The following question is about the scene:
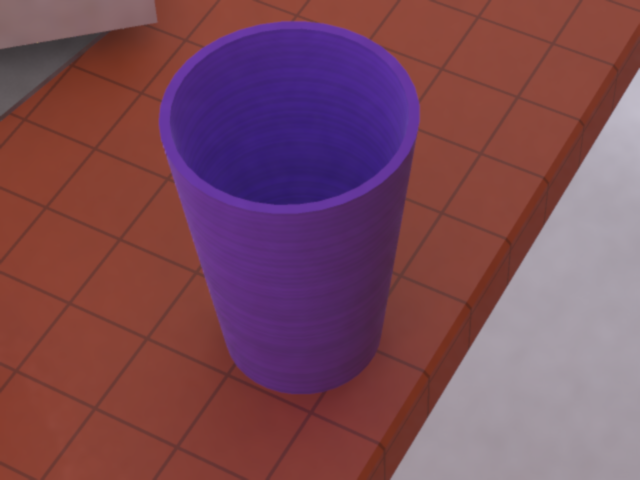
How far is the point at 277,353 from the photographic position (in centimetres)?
52.6

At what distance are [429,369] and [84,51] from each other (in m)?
0.188

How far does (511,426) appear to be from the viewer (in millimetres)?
1543

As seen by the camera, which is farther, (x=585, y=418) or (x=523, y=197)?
(x=585, y=418)

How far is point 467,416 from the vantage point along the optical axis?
1.551 meters

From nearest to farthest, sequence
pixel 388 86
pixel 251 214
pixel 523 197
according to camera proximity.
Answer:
pixel 251 214 → pixel 388 86 → pixel 523 197

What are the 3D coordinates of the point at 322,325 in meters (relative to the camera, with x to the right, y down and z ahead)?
(0.001, 0.025, 0.512)

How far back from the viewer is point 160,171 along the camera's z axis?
607mm

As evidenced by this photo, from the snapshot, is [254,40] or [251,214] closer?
[251,214]

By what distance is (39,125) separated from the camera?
2.041ft

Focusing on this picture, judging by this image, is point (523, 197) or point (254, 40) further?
point (523, 197)

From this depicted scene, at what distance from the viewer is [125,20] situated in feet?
2.061

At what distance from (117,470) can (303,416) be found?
2.34 inches

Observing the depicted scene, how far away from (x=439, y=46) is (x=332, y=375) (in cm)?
15.6

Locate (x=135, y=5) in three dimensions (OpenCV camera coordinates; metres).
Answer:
(-0.066, -0.084, 0.624)

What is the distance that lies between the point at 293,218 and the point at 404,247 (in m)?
0.125

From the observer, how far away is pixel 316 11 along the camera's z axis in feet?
2.146

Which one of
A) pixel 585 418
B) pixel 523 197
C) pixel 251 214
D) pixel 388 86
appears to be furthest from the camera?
pixel 585 418

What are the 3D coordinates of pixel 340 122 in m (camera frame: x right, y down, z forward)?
(0.006, -0.035, 0.525)

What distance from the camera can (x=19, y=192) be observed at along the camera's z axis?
0.603 m

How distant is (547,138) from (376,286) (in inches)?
4.95

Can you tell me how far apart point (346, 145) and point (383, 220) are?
0.051 m

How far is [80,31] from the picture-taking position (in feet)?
2.059
